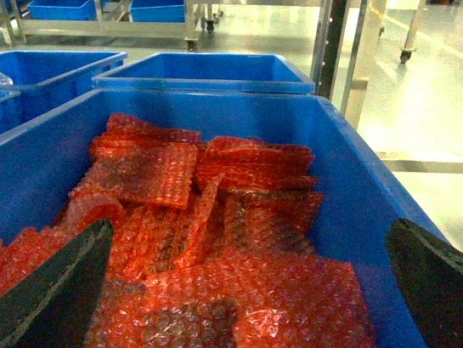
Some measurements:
the wrap crate at (194, 230) vertical alignment error from the gripper axis, hand camera ... Down 15 centimetres.
the wrap crate at (194, 230) lateral side vs the fingertips ... Left.
